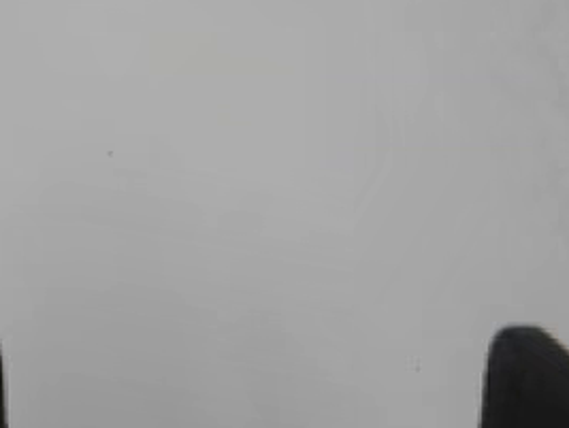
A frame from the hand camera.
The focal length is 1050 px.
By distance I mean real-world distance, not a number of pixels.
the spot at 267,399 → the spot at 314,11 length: 196 millimeters
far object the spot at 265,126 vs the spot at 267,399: The spot at 265,126
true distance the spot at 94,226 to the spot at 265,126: 83 millimeters
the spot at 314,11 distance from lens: 481 millimeters
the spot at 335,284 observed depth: 390 millimeters
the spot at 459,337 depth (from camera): 373 millimeters
